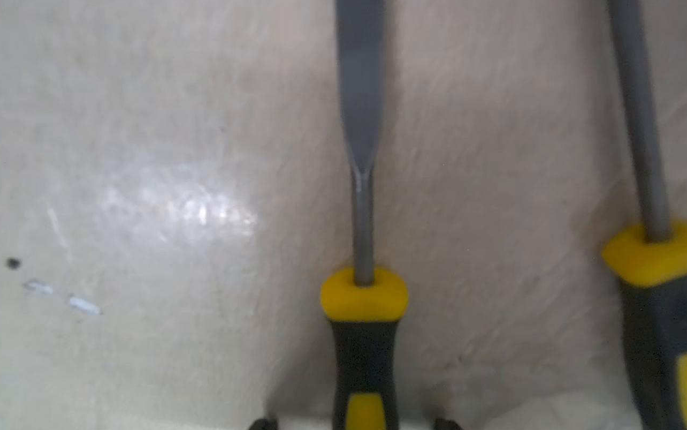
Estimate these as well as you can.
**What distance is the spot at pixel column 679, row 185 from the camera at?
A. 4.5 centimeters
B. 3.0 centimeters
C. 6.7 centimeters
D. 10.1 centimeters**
C.

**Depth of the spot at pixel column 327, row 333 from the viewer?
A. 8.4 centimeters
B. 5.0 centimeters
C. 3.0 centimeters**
A.

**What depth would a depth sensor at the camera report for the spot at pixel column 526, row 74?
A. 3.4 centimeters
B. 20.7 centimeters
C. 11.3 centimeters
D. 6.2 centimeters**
D.

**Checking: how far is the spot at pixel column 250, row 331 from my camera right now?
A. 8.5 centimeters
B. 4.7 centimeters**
A.

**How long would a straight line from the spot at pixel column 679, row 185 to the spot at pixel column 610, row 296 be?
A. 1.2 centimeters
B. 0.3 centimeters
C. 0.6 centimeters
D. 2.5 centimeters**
D.

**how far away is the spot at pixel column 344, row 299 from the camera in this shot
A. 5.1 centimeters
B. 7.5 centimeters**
B.

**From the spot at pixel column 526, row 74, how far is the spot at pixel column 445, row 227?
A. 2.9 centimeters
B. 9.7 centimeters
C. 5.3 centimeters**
A.

